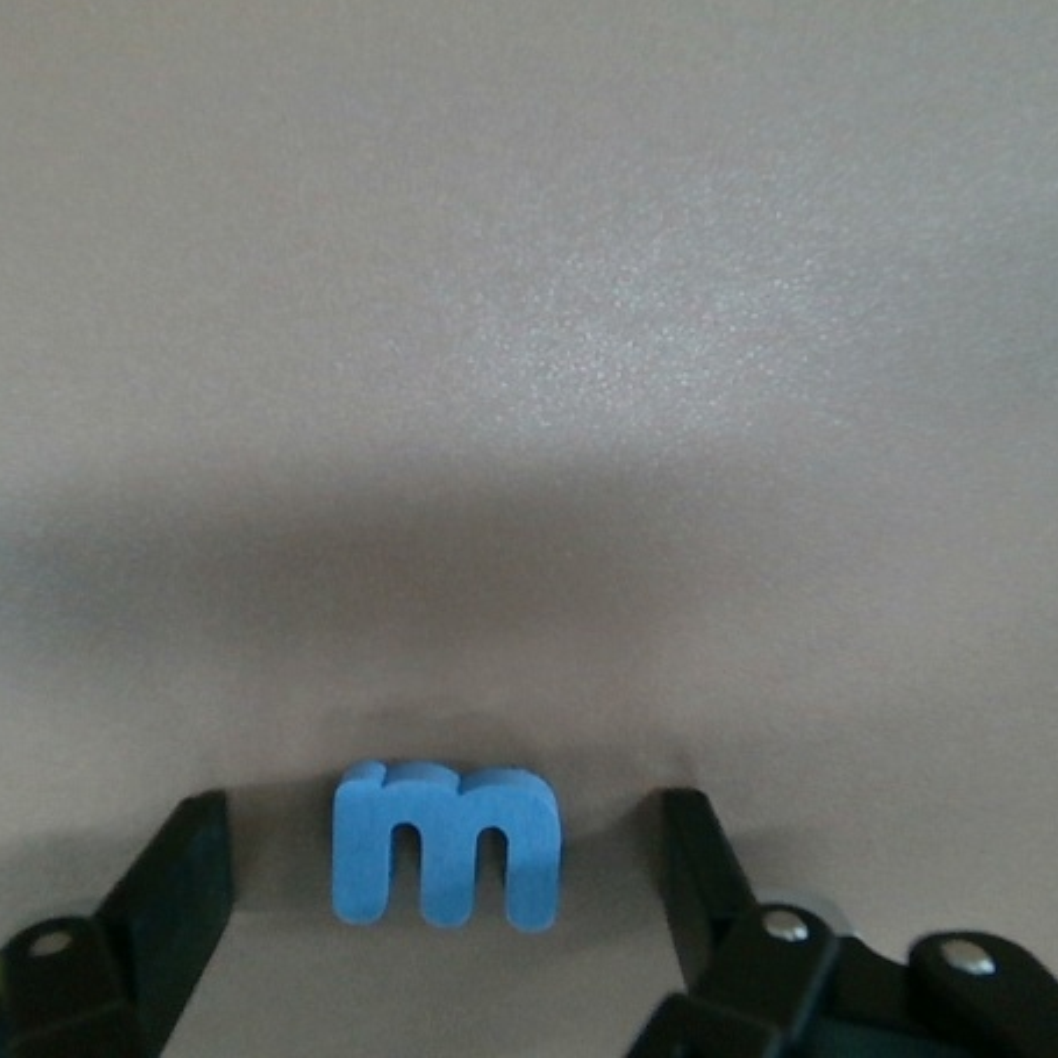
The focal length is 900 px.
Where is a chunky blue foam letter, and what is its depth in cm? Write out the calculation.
Location: (424, 796)
Endpoints: (443, 923), (449, 770)
Size in pixels = sqrt((449 - 443)^2 + (923 - 770)^2) = 153 px
Actual size ≈ 2.5 cm
Depth = focal length * actual size / size in pixels = 900 * 2.5 / 153 = 14.7 cm
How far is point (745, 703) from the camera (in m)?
0.15
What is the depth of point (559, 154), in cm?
14.0
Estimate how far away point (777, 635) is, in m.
0.14
